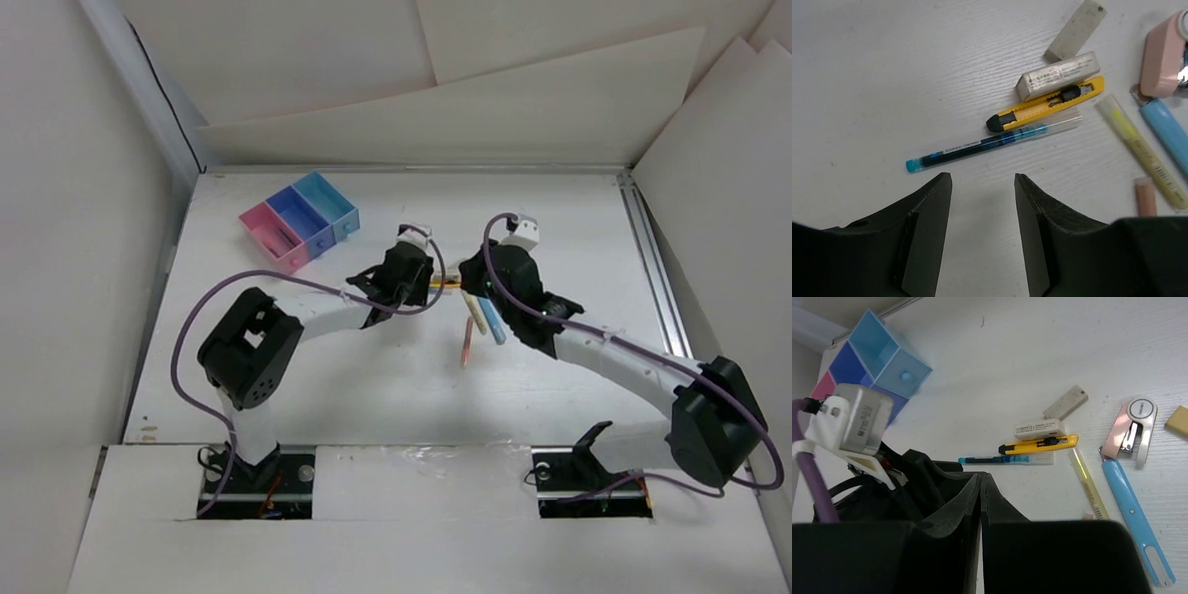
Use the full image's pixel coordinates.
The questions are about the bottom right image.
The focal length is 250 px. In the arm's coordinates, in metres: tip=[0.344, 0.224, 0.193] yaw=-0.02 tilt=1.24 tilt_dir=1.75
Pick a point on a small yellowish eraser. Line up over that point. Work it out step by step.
Small yellowish eraser: pixel (1179, 418)
Spot straight below the gripper: (1058, 500)
Gap right in the picture ≈ 0.129 m
Gap up in the picture ≈ 0.069 m
Picture right, in the arm's axes = (cos(yaw), sin(yaw)) = (cos(-0.02), sin(-0.02)) = (1.000, -0.020)
Picture up, in the arm's axes = (-sin(yaw), cos(yaw)) = (0.020, 1.000)
Move = gap right × picture right + gap up × picture up = 0.129 × (1.000, -0.020) + 0.069 × (0.020, 1.000) = (0.130, 0.066) m
New position = tip + move = (0.344, 0.224) + (0.130, 0.066) = (0.474, 0.290) m
Length of the move = √(0.130² + 0.066²) = 0.146 m
Lined up before the move (within 0.02 m)? 0.146 ≥ 0.02, so no
